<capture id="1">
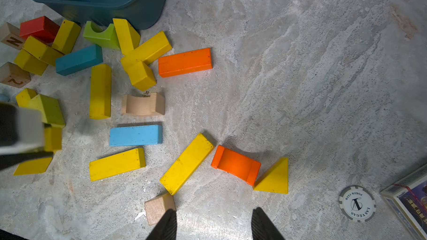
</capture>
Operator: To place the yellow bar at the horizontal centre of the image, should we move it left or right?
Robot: right
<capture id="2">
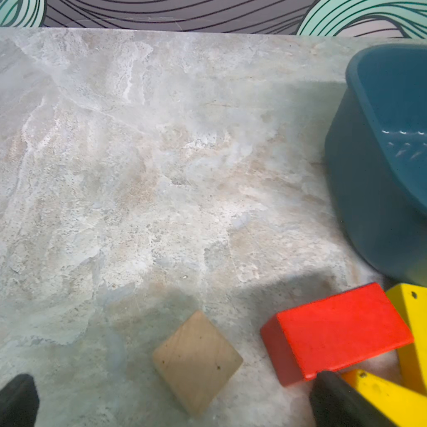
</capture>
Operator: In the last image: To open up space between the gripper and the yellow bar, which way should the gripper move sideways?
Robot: left
